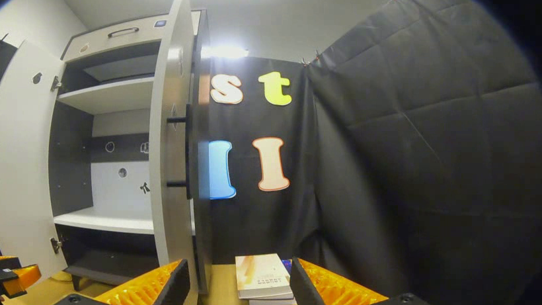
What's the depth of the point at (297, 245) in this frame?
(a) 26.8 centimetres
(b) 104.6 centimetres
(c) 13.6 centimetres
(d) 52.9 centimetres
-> (b)
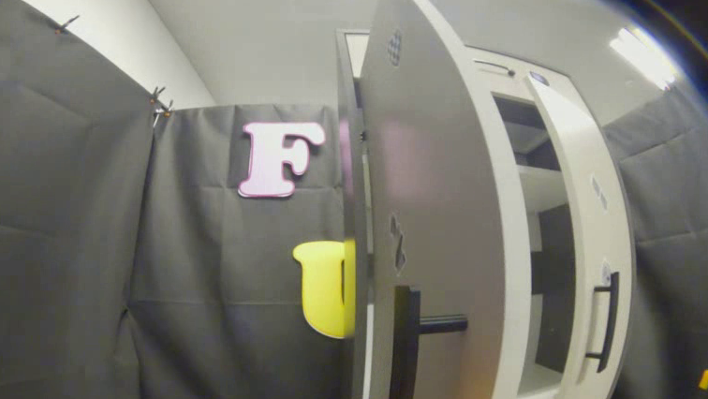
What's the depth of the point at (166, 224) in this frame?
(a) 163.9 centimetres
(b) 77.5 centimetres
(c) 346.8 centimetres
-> (b)
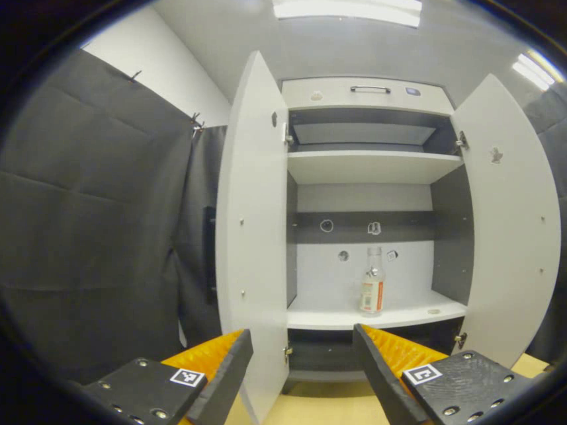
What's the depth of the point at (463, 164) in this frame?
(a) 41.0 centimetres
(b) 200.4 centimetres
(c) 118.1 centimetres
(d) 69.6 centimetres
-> (a)
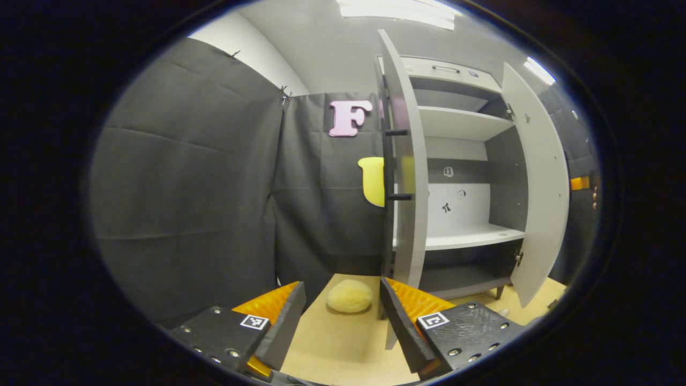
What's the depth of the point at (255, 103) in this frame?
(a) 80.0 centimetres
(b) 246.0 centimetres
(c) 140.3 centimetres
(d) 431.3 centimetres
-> (a)
